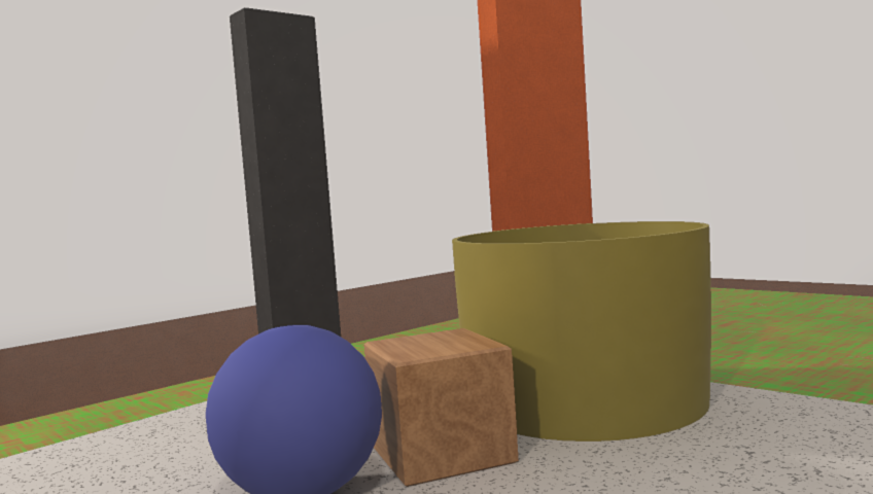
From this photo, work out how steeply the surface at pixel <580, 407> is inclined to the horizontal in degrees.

87

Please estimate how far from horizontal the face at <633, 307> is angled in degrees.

88

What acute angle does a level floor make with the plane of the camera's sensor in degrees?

86

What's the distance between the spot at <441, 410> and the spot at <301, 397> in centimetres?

6

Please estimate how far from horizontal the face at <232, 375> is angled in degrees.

50

